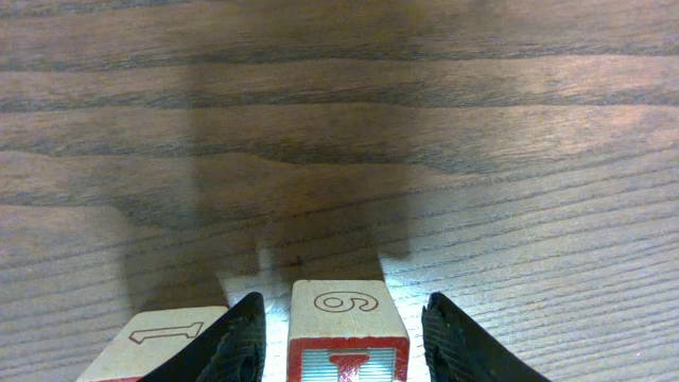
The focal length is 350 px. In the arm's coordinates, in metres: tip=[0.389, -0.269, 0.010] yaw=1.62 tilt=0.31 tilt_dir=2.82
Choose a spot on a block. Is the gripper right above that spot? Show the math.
Block: pixel (347, 334)
Where the gripper would land: (338, 313)
Gap right in the picture: about 0.001 m
Gap up in the picture: about 0.002 m
Picture right, in the arm's axes = (cos(yaw), sin(yaw)) = (cos(1.62), sin(1.62)) = (-0.049, 0.999)
Picture up, in the arm's axes = (-sin(yaw), cos(yaw)) = (-0.999, -0.049)
Move = gap right * picture right + gap up * picture up = 0.001 * (-0.049, 0.999) + 0.002 * (-0.999, -0.049) = (-0.002, 0.001) m
New position = tip + move = (0.389, -0.269) + (-0.002, 0.001) = (0.387, -0.268) m
Length of the move = sqrt((-0.002)^2 + 0.001^2) = 0.002 m
Lined up (within 0.02 m)? 0.002 < 0.02, so yes
